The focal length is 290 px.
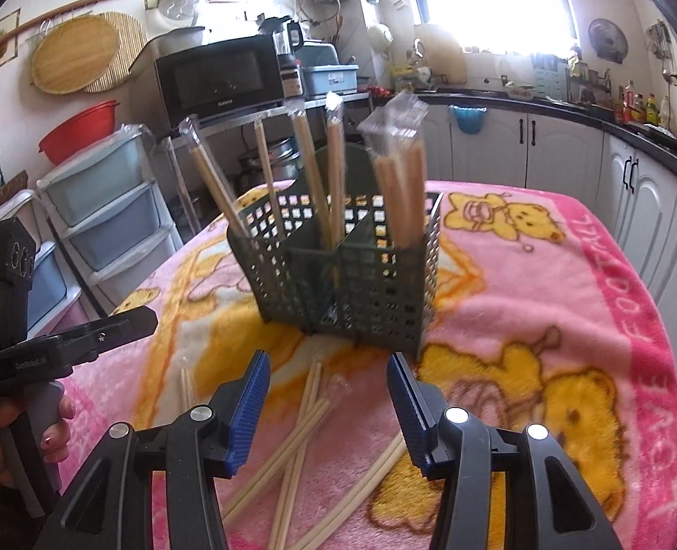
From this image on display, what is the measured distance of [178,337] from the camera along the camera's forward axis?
12.10 inches

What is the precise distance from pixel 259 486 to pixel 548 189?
159.2cm

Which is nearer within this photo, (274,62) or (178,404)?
(178,404)

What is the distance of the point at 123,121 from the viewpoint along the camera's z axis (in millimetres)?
763

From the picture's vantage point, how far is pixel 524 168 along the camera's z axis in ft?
3.785

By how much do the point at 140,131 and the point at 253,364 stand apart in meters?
0.857

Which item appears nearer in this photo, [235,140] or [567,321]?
[567,321]

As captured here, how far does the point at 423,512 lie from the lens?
0.131 m

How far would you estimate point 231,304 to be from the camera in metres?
0.343

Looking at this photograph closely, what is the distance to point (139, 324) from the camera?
140 mm

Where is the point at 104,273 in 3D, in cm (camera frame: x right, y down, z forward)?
(-67.6, -1.4, 63.5)

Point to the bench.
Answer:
(613, 270)

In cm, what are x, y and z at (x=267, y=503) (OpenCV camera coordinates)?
(-4.8, 15.7, 14.9)

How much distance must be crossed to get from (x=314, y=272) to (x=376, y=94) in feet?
4.974

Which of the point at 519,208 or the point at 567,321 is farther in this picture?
the point at 519,208

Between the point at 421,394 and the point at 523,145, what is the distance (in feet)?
4.903

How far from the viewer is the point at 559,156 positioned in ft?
3.268

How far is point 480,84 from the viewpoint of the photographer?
1431 millimetres
